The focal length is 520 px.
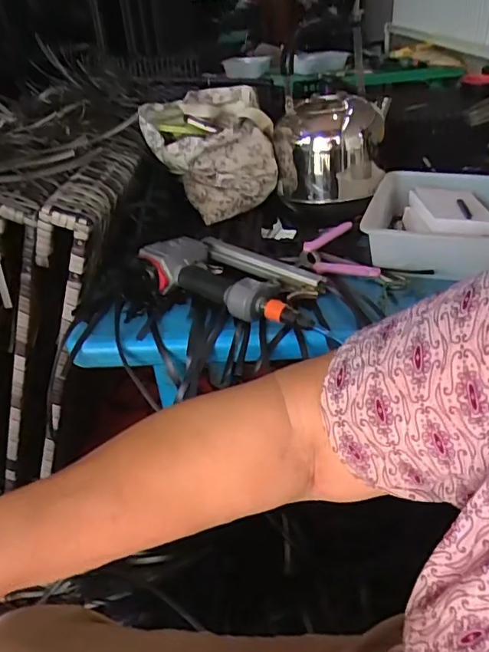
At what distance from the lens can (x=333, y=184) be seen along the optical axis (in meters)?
1.054

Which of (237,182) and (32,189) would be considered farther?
(237,182)

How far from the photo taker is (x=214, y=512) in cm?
30.5

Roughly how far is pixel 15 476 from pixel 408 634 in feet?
2.866

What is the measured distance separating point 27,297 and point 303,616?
62.1 centimetres

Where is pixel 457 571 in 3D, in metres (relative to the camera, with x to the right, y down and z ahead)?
(0.101, 0.116, 0.246)

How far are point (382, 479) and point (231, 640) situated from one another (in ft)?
0.756

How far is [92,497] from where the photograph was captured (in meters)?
0.265

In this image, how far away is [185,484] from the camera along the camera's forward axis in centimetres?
29.0

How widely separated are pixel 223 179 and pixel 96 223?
0.309 m

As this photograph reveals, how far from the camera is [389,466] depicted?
284 mm

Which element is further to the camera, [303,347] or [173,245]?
[173,245]

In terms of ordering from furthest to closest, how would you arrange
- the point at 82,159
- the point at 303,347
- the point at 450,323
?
the point at 82,159 → the point at 303,347 → the point at 450,323

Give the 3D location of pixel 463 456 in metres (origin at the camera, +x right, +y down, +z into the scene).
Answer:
(0.105, 0.062, 0.248)

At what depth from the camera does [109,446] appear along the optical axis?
0.294m

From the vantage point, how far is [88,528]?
0.261 meters

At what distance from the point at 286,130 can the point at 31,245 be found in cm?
49.0

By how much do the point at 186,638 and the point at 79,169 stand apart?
0.610 metres

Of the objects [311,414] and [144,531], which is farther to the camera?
[311,414]

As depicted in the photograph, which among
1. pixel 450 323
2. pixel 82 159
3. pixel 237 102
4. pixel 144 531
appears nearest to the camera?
pixel 450 323

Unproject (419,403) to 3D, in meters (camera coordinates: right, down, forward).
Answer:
(0.085, 0.037, 0.252)

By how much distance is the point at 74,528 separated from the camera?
257mm

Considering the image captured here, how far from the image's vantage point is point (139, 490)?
27.5 centimetres
